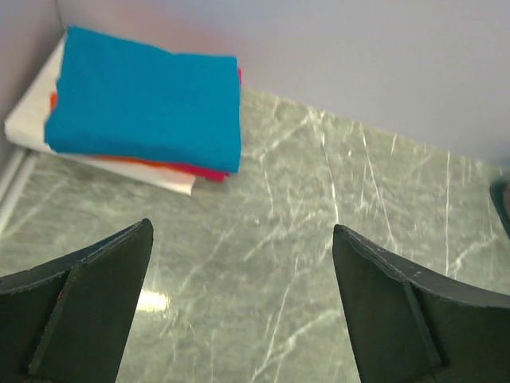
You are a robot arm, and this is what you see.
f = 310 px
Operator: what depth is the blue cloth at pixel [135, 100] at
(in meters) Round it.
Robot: Depth: 0.42 meters.
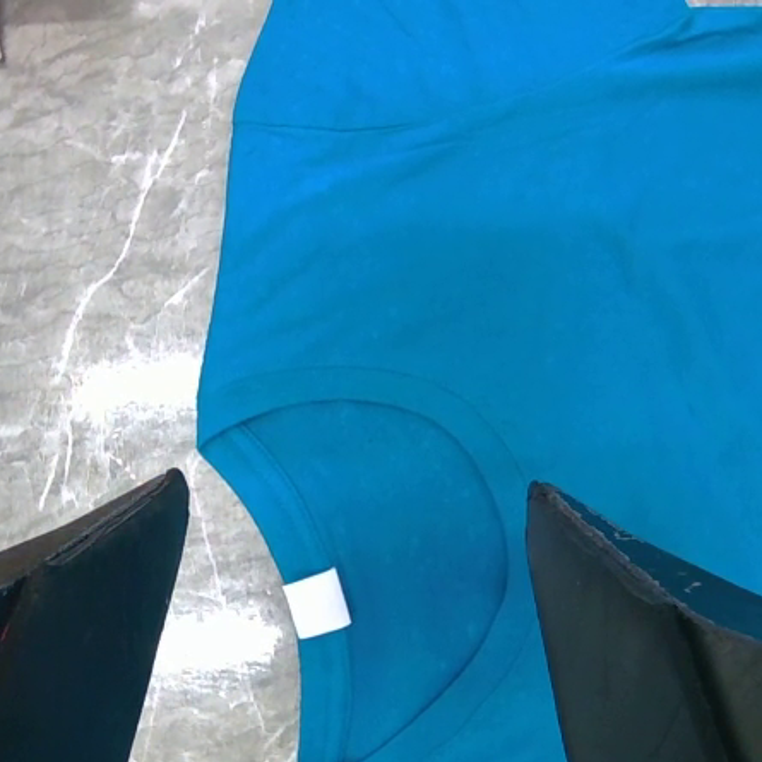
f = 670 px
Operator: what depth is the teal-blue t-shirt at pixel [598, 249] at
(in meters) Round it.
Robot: Depth: 0.31 meters.
